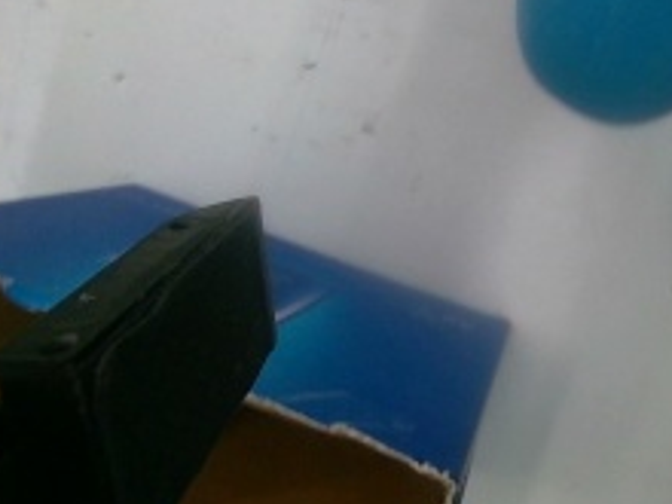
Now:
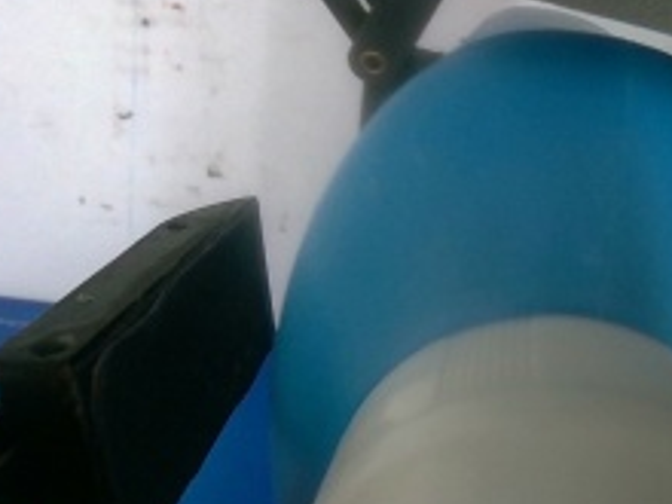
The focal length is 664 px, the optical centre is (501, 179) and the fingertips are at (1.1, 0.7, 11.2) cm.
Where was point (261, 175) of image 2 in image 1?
[406, 138]
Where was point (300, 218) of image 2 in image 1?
[434, 181]
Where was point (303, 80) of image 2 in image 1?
[462, 69]
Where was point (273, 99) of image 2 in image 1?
[433, 78]
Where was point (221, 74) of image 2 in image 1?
[396, 48]
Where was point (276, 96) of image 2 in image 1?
[437, 76]
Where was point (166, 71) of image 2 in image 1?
[352, 37]
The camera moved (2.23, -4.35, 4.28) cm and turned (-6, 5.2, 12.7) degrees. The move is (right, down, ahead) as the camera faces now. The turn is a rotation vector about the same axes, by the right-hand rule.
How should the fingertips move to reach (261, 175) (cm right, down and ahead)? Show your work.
Same point in image 1: (406, 138)
Lens distortion: small
Corrected for the turn = (406, 138) rotated by (6, -5.2, -12.7) degrees = (328, 96)
Disparity in y = 96 - 175 = -79 px
Pixels from centre = 96 - 179 = -83 px
Depth = (focal length * move down - pixels from centre * move ahead) / disparity = (664 * (-4.35) - (-83) * 4.28) / (-79) = (-2888.4 - (-355.24)) / (-79) = -2533.16 / (-79) = 32.1 cm
Right of the camera = (x - centre x) * depth / focal length = (261 - 501) * 32.1 / 664 = -11.6 cm
Down from the camera = (y - centre y) * depth / focal length = (175 - 179) * 32.1 / 664 = -0.2 cm
From the fingertips = (right, down, depth) - fingertips = (-11.6, -0.2, 32.1) - (1.1, 0.7, 11.2) = (-12.7, -0.9, 20.9) cm
Between the fingers? no
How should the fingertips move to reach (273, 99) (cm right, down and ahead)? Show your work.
Same point in image 1: (433, 78)
Lens distortion: small
Corrected for the turn = (433, 78) rotated by (6, -5.2, -12.7) degrees = (340, 29)
Disparity in y = 29 - 99 = -70 px
Pixels from centre = 29 - 179 = -150 px
Depth = (focal length * move down - pixels from centre * move ahead) / disparity = (664 * (-4.35) - (-150) * 4.28) / (-70) = (-2888.4 - (-642)) / (-70) = -2246.4 / (-70) = 32.1 cm
Right of the camera = (x - centre x) * depth / focal length = (273 - 501) * 32.1 / 664 = -11.0 cm
Down from the camera = (y - centre y) * depth / focal length = (99 - 179) * 32.1 / 664 = -3.9 cm
From the fingertips = (right, down, depth) - fingertips = (-11.0, -3.9, 32.1) - (1.1, 0.7, 11.2) = (-12.1, -4.6, 20.9) cm
Between the fingers? no
